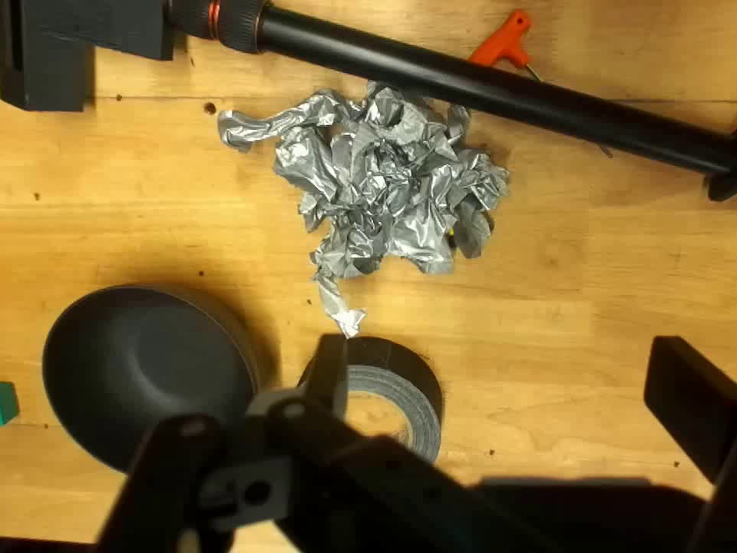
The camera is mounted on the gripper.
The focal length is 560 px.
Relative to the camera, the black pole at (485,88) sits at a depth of 14 in.
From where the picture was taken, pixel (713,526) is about 3 in away.
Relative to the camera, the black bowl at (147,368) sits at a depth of 20 in.
